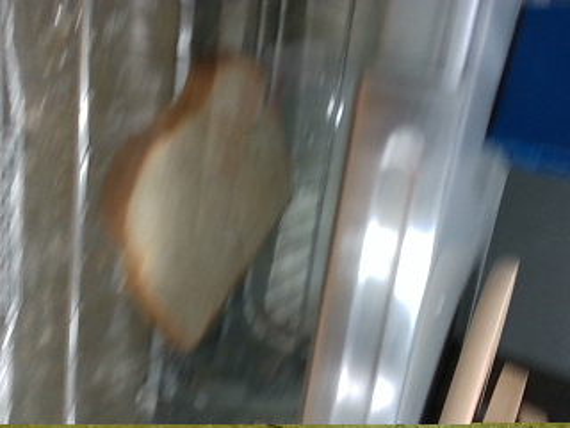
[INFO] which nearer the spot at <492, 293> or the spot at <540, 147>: The spot at <540, 147>
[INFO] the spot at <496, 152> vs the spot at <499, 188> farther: The spot at <499, 188>
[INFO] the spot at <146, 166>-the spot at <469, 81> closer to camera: The spot at <469, 81>
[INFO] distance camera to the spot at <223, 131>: 8.9 inches
